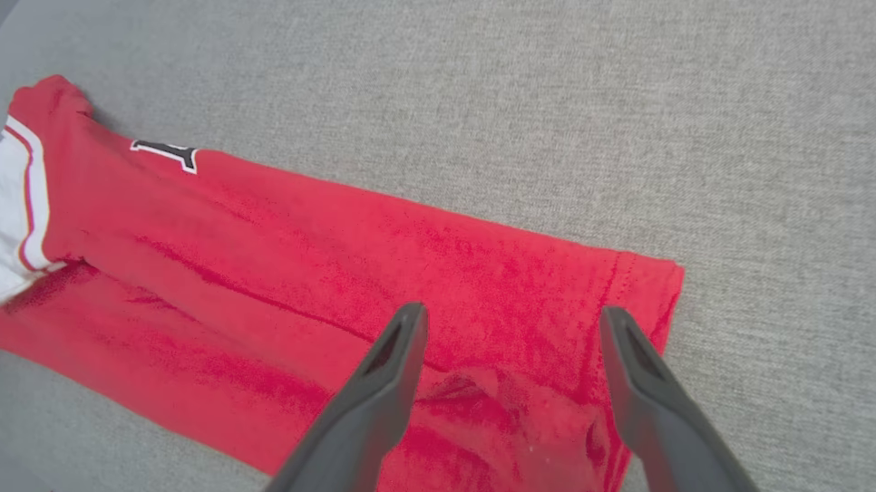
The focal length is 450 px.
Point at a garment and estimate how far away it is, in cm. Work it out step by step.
Position in the image: (237, 266)
Edge pixels: (247, 462), (332, 183)
Apparent size = √((332 − 247)² + (462 − 183)²) = 292 px
Physical size ≈ 12.3 cm
Depth = focal length × physical size ÷ apparent size = 450 × 12.3 ÷ 292 = 19.0 cm
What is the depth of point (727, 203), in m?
0.15
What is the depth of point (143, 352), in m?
0.21
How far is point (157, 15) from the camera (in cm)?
29.8
